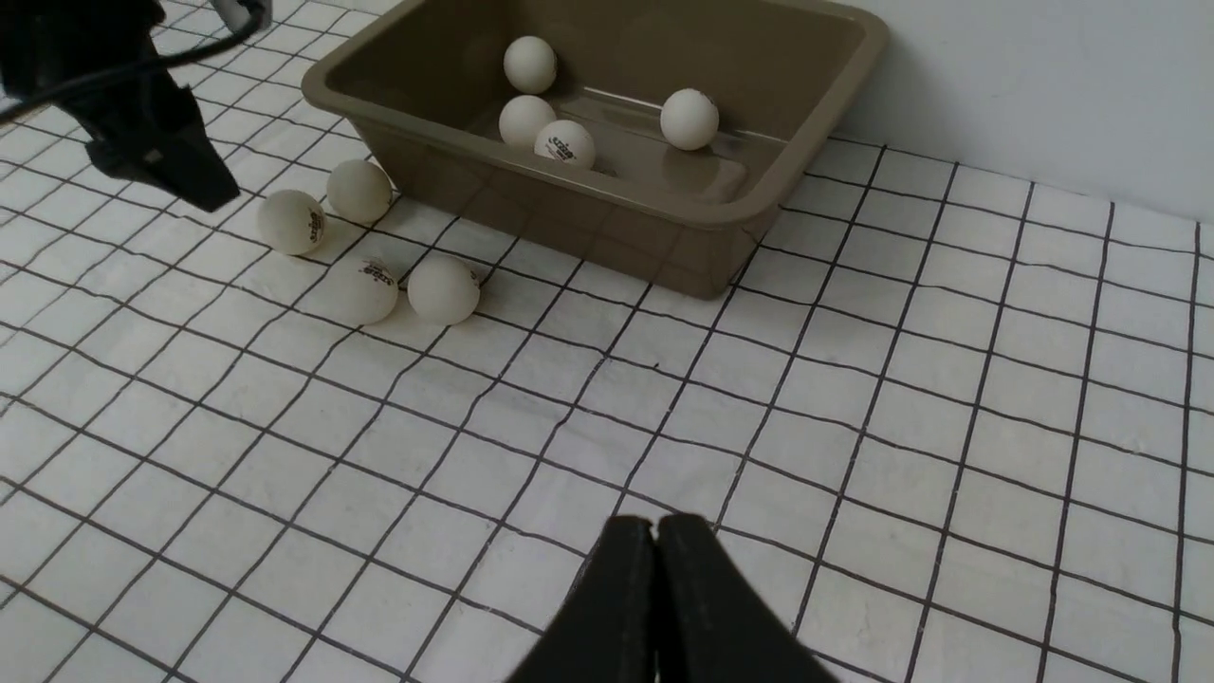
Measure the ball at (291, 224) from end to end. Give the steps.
Physical size ≈ 4.1 cm
Edge pixels: (291, 190), (291, 254)
Size in pixels = 254 − 190 = 64 px
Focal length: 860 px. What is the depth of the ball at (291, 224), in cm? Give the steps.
Distance = focal length × physical size ÷ size in pixels = 860 × 4.1 ÷ 64 = 55.1 cm
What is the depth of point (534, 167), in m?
0.466
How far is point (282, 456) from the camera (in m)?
0.458
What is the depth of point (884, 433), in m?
0.443
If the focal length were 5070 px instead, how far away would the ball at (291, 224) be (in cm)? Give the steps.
Distance = focal length × physical size ÷ size in pixels = 5070 × 4.1 ÷ 64 = 324.8 cm
